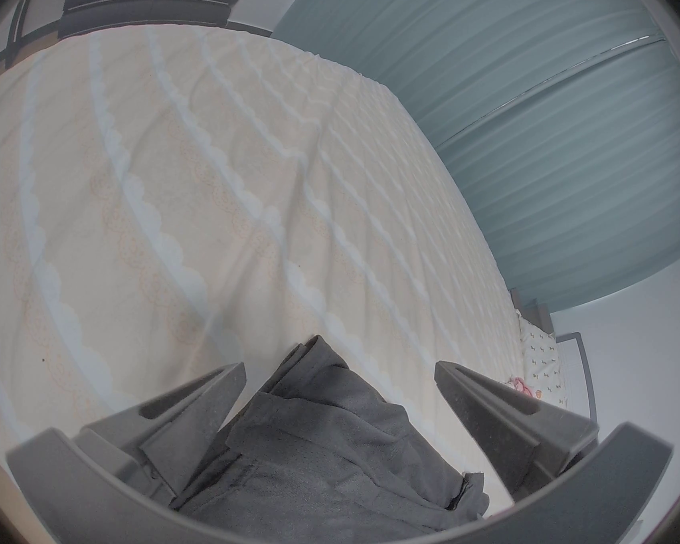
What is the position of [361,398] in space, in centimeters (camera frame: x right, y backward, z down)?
(1.8, -16.1, 10.9)

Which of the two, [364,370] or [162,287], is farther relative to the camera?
[364,370]

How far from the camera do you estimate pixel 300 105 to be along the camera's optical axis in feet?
0.848

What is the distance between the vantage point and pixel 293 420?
12.0 cm

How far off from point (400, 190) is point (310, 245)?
0.273 metres

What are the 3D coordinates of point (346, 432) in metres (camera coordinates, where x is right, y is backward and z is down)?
(0.005, -0.141, 0.128)

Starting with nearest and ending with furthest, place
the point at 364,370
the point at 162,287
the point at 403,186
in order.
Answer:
the point at 162,287, the point at 364,370, the point at 403,186

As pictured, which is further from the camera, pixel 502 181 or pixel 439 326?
pixel 502 181

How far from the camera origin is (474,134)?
0.986 meters

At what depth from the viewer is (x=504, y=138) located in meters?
0.905

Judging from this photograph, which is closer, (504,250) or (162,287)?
(162,287)

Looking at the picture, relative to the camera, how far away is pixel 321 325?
0.169 meters

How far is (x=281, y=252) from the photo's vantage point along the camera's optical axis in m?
0.156

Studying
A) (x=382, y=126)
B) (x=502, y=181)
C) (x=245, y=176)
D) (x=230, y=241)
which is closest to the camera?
(x=230, y=241)

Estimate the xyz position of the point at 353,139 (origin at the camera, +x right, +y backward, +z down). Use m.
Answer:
(0.024, -0.328, -0.235)

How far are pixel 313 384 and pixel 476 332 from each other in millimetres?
465

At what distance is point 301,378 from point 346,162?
0.279m

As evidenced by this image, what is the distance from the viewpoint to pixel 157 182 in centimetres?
11.2

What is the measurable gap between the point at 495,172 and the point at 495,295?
863 mm

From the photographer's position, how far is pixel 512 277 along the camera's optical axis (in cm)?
137.1

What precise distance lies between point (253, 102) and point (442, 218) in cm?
49.5

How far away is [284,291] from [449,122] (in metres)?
1.467

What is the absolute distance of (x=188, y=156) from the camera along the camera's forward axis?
0.133m
